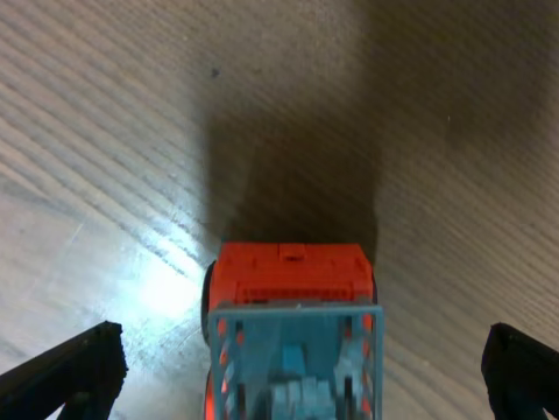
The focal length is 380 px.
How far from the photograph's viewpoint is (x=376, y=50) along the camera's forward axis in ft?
0.477

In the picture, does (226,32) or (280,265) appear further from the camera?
(226,32)

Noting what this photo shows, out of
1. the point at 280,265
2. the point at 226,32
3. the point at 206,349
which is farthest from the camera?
the point at 206,349

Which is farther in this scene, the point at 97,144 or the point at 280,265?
the point at 97,144

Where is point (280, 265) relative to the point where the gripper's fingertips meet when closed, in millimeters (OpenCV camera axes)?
(-4, -17, 19)

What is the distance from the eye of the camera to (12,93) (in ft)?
0.484

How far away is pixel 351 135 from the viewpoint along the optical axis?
0.495 ft

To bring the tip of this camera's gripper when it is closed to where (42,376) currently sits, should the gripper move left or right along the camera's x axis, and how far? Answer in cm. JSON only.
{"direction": "left", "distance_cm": 4.9}

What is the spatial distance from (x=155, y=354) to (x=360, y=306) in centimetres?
11.3

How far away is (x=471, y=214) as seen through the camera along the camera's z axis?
15.7cm

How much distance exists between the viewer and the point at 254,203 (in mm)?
155

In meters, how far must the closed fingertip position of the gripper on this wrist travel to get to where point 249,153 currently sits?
0.082

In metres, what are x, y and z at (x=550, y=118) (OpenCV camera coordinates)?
(0.112, -0.038, 0.150)

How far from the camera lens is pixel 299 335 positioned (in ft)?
0.297

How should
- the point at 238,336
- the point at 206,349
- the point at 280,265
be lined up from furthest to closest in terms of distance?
the point at 206,349, the point at 280,265, the point at 238,336

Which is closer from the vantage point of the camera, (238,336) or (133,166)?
(238,336)

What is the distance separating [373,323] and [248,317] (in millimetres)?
31

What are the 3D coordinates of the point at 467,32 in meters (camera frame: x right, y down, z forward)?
(0.074, -0.070, 0.144)

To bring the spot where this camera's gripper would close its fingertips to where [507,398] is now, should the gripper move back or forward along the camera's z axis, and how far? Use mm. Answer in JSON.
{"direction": "back", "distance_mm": 17}

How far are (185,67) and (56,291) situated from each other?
0.106m

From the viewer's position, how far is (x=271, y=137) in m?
0.151

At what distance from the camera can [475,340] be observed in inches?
6.58

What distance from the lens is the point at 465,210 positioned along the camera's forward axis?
0.157 meters

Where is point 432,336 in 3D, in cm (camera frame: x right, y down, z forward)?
(6.9, 5.7, 16.7)

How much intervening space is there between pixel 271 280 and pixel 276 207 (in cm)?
5.5

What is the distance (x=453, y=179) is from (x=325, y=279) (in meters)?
0.084

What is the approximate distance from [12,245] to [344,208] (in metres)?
0.136
